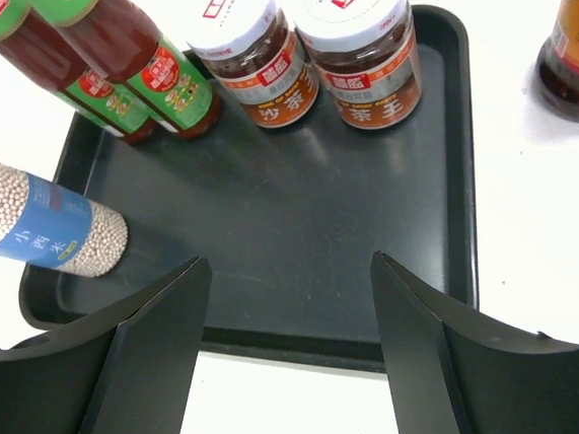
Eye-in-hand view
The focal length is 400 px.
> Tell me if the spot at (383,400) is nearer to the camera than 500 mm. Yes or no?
yes
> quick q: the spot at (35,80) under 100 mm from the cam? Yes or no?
no
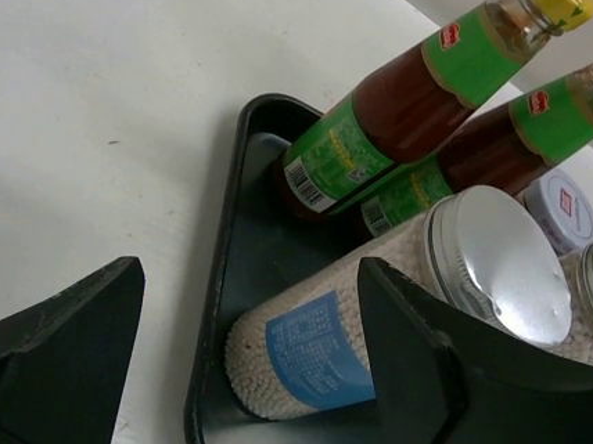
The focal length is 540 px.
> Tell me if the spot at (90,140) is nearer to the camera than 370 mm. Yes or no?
yes
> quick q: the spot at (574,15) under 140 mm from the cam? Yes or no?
no
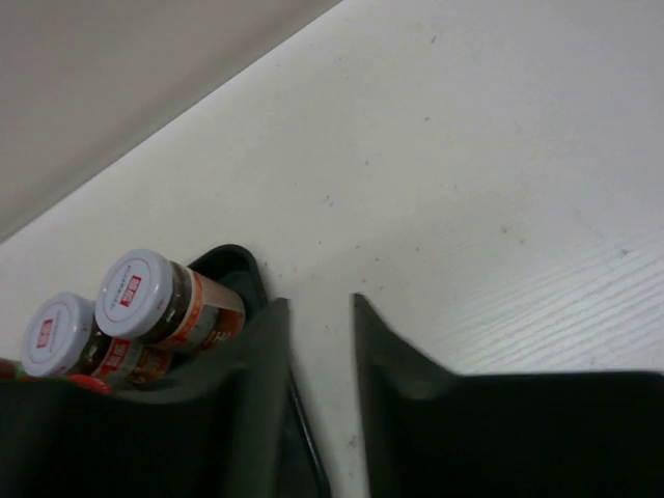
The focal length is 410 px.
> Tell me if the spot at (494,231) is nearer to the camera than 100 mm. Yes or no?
no
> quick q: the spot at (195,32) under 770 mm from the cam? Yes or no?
yes
